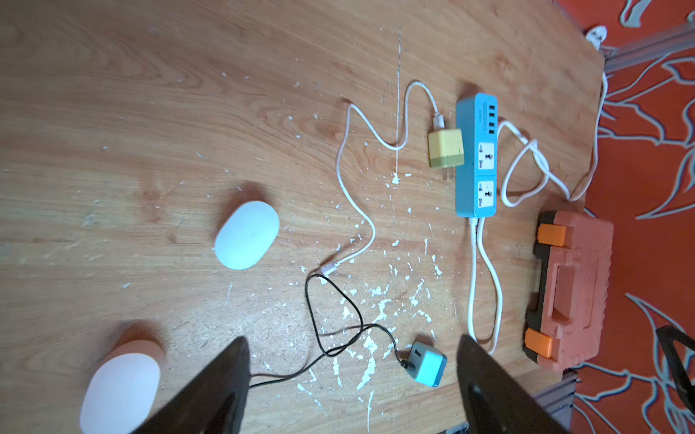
Q: How far is the teal charger in front of your fingers, counting only the gripper's forward direction? Use cm. Answer in a sentence.
A: The approach depth from the fingertips to the teal charger is about 13.7 cm.
Q: right of the claw: the teal charger? Reply YES or NO.
A: YES
Q: Quick one: in the hand's frame, is the teal charger up or down from the tool line, and how far? Use cm. Answer in a sentence.
A: The vertical component of the teal charger's offset from the gripper axis, in the wrist image, is 22.3 cm down.
